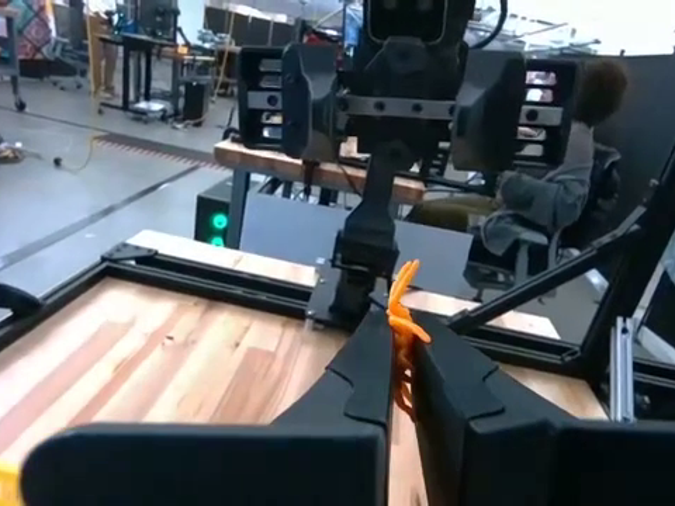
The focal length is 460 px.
From the camera's point of view, how much farther is the point at [124, 145] than the point at [644, 75] in centimeters? Return JSON. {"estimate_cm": 141}
